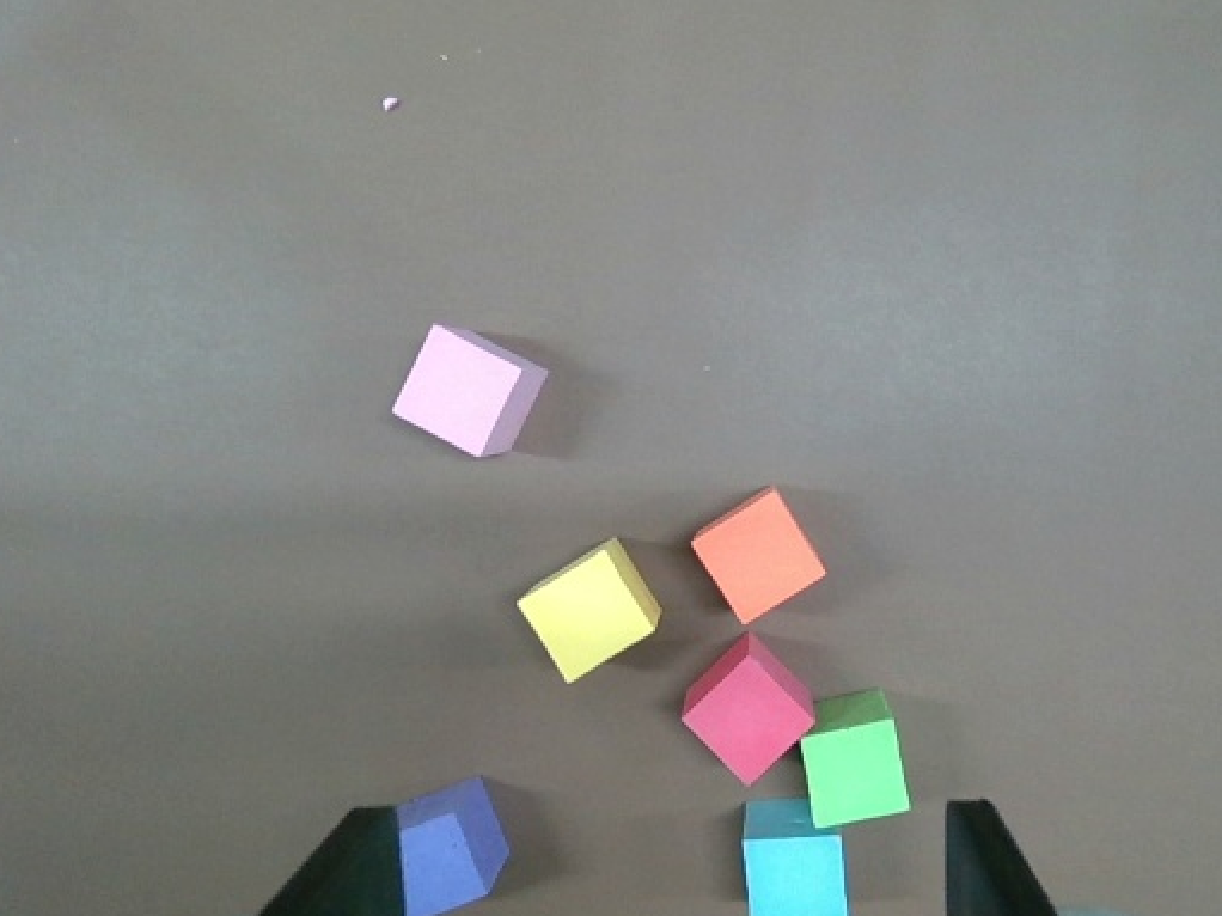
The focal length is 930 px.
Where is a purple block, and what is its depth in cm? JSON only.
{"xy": [453, 833], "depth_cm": 57.5}
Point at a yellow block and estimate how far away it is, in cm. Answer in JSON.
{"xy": [591, 611], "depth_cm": 56.1}
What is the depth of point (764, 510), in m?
0.551
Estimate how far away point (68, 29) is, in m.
0.600
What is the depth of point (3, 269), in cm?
61.5
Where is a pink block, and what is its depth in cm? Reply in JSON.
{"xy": [469, 391], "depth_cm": 54.7}
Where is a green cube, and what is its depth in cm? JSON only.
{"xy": [857, 783], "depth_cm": 56.6}
